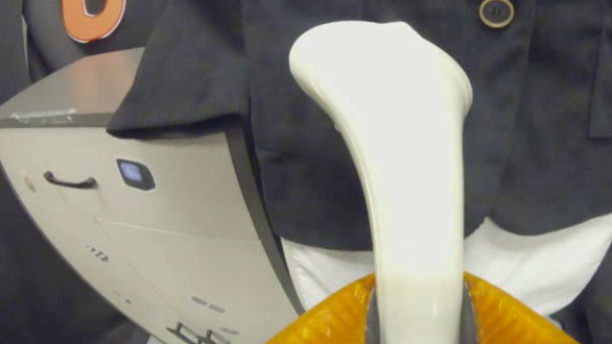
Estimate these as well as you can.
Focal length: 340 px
Going straight from the white shirt at <541, 263> to the grey cabinet at <144, 221> covers 16.6 in.
The straight-line distance between point <325, 326> and the garment steamer at <395, 179> is 2.6 in.
The white shirt at <541, 263> has a depth from the camera of 9.8 in.
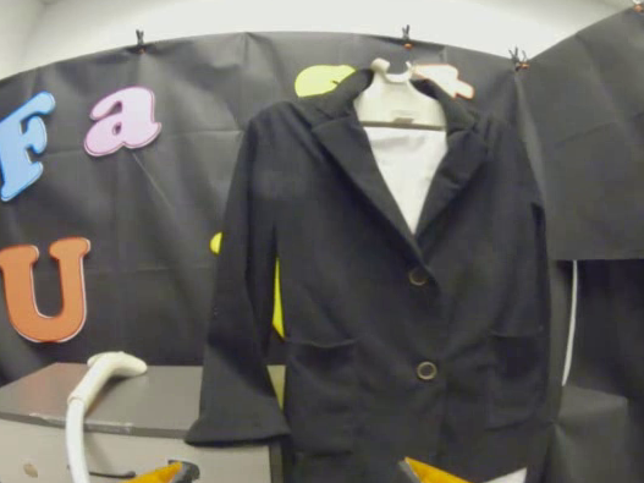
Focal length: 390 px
Going straight from point <179, 353> to point <127, 38> covers 25.9 in.
The straight-line distance between point <122, 84> and point <60, 302> is 16.9 in.
Point <114, 180> has a depth from the camera of 21.2 in.
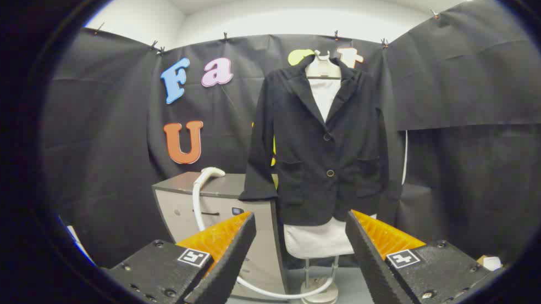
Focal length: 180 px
Going straight from point <369, 50> to point <240, 54> covers 24.2 in.
The straight-line distance between point <214, 136> and point <212, 90> is 9.2 in.
Point <240, 54> has a depth from the camera of 27.0 in.
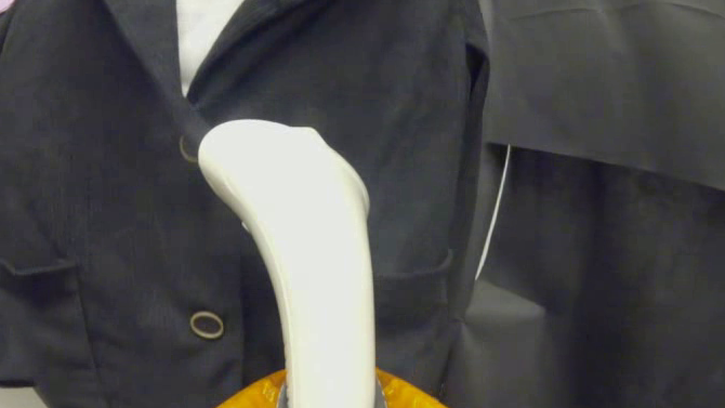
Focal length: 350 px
Going straight from the dark jacket at <100, 165> to the white steamer at <316, 294> covers 6.2 in.
The straight-line distance between point <116, 239> and point <247, 301> is 3.8 in.
The white steamer at <316, 294> has a depth from the camera of 4.4 in.
